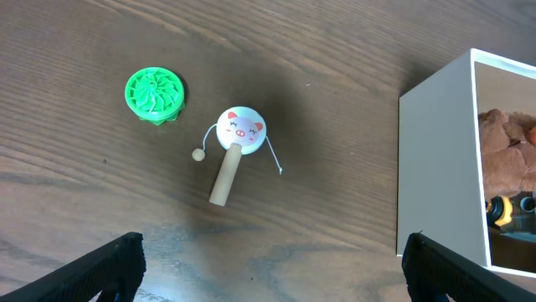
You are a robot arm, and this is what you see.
Suppose someone nudged the plush farther from the gripper. In the camera's view, would it shift right or left?
[a] left
[b] right
[b] right
Which would be the incorrect pick if the instruction was 'take the one on the left in this view', the plush or the green round toy?
[a] the green round toy
[b] the plush
[b] the plush
Which image half, left or right, should the arm drop a lid in so it shares a side with the green round toy?
[a] left
[b] right
[a] left
